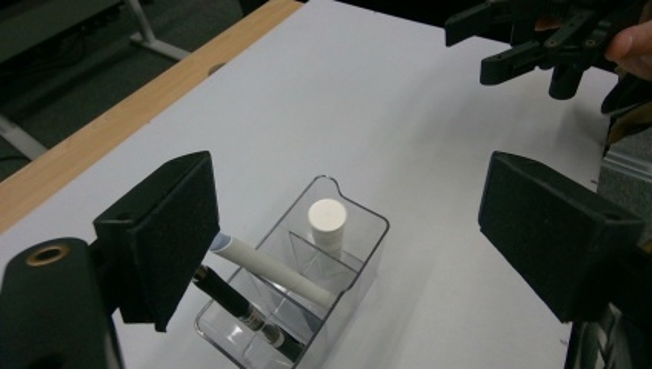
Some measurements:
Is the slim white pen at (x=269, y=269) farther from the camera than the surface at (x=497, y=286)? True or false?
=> False
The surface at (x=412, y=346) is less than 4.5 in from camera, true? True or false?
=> False
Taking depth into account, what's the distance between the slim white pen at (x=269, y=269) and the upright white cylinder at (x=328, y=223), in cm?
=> Best guess: 5.0 cm.
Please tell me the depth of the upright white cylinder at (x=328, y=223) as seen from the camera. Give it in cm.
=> Its depth is about 22.8 cm.
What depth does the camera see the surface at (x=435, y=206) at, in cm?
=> 34.0 cm or so.
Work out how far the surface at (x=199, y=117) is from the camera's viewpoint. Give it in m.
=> Depth: 0.429 m.
